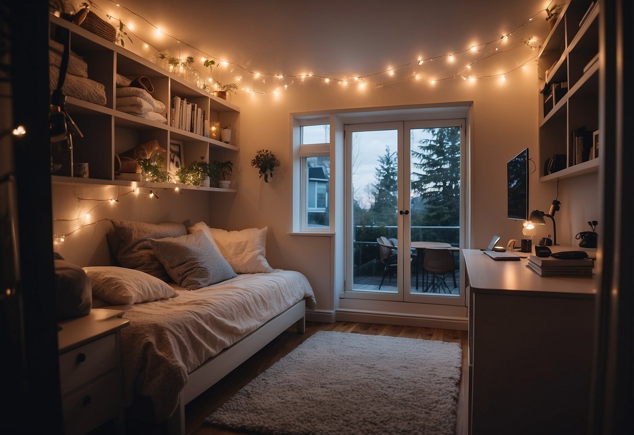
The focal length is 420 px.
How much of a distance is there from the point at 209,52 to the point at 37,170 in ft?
11.3

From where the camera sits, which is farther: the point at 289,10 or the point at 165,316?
the point at 289,10

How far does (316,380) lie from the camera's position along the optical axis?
8.65 feet

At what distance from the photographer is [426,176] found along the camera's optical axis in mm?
4074

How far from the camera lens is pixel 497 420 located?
5.10ft

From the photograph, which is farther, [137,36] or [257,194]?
[257,194]

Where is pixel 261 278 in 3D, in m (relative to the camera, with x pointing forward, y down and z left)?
(3.33, 0.48, 0.44)

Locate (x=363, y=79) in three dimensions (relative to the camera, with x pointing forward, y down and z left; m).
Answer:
(3.99, -1.30, -0.44)

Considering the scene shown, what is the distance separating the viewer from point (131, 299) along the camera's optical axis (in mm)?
2264

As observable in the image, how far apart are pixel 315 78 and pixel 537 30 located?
1.91 m

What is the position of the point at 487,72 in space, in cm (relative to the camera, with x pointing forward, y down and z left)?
(366, -126, -148)

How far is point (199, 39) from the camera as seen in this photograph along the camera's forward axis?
133 inches

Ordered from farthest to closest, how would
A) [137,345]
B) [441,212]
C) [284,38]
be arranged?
1. [441,212]
2. [284,38]
3. [137,345]

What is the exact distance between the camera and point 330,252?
4.06m

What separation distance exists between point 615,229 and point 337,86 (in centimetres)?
369

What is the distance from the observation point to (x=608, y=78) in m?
0.61

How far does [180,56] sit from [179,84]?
0.48 metres

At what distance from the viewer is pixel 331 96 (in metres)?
4.07

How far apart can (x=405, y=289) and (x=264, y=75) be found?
2.54 m

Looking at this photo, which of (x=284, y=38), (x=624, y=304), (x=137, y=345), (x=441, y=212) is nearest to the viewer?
(x=624, y=304)

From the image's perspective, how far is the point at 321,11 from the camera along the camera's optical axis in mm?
2848

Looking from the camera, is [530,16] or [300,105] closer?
[530,16]

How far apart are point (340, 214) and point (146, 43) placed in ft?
7.48
